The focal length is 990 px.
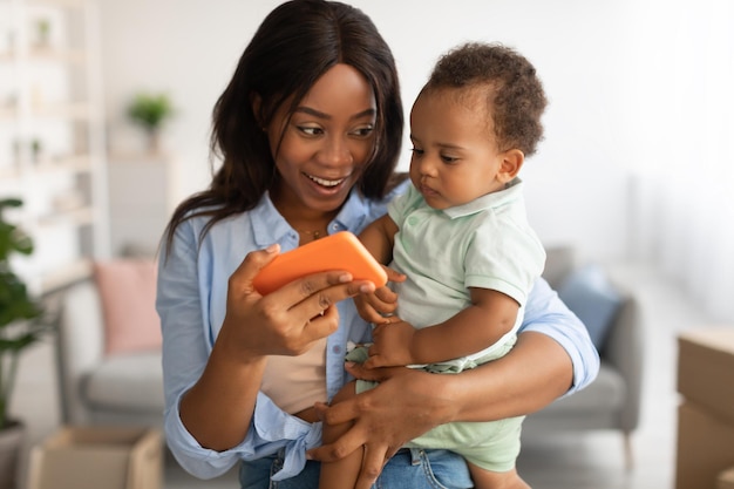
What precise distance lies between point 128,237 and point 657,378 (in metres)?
4.72

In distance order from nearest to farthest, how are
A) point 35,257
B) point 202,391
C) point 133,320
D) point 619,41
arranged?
1. point 202,391
2. point 133,320
3. point 35,257
4. point 619,41

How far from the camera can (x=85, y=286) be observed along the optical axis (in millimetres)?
4148

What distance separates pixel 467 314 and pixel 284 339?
276mm

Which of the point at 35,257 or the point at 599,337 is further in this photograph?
the point at 35,257

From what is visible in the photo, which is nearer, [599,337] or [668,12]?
[599,337]

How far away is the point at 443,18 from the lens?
870 cm

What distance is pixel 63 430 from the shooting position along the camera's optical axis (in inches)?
137

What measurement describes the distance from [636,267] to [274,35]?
7.37 m

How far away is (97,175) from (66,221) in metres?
0.73

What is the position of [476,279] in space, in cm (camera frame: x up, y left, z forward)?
(-5, -15, 135)

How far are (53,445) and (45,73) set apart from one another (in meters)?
5.45

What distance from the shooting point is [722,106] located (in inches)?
246

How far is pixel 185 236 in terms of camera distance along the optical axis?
1541mm

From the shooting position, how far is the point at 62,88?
8539 mm

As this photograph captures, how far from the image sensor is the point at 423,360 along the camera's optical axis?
53.9 inches

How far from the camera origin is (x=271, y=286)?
1.26m

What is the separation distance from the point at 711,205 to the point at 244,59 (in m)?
5.67

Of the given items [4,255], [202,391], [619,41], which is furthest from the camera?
[619,41]

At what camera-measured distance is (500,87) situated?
141 cm

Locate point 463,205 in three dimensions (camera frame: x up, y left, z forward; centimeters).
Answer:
(6, -14, 144)

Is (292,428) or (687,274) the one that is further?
(687,274)

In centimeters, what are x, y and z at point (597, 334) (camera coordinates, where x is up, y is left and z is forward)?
(-36, -93, 396)
